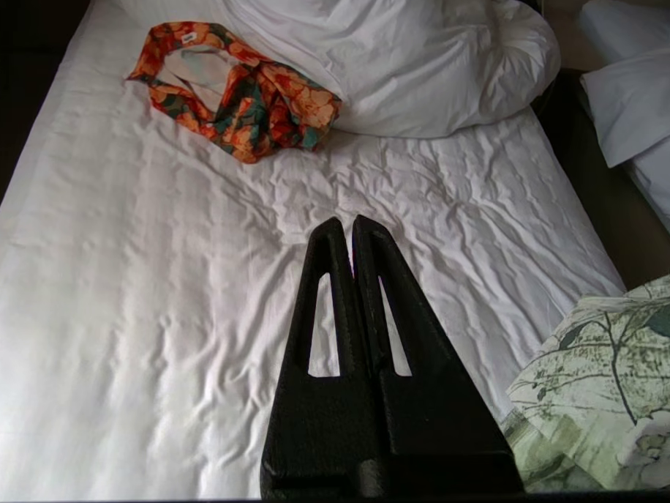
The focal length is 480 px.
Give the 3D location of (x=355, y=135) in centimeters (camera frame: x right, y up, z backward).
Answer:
(4.4, 26.0, -106.7)

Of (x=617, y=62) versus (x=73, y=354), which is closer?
(x=73, y=354)

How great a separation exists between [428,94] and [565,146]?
1.206 meters

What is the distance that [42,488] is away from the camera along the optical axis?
1.730 feet

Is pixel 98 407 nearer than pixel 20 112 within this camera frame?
Yes

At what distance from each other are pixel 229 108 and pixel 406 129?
1.316 feet

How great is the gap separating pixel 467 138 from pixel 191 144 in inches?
25.28

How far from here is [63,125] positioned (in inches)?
34.75

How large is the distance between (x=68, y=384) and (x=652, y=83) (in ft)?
5.738

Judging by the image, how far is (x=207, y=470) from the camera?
58.9cm

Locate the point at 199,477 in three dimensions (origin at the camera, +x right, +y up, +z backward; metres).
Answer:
(-0.173, -0.285, -0.582)

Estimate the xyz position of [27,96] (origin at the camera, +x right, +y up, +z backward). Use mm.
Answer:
(-1153, 581, -1684)

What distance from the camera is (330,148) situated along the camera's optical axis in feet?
3.370

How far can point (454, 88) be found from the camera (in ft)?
3.439

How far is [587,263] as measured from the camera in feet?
3.206

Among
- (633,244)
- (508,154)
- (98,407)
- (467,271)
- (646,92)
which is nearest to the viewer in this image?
(98,407)

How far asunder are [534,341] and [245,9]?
34.34 inches

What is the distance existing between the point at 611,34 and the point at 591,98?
0.393 m

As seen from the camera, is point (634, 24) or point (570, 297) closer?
point (570, 297)

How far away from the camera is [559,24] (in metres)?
1.913

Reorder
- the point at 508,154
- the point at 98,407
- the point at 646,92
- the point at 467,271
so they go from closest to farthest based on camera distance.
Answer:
the point at 98,407 < the point at 467,271 < the point at 508,154 < the point at 646,92

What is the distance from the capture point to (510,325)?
83.8 cm

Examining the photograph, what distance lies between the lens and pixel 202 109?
0.953 meters
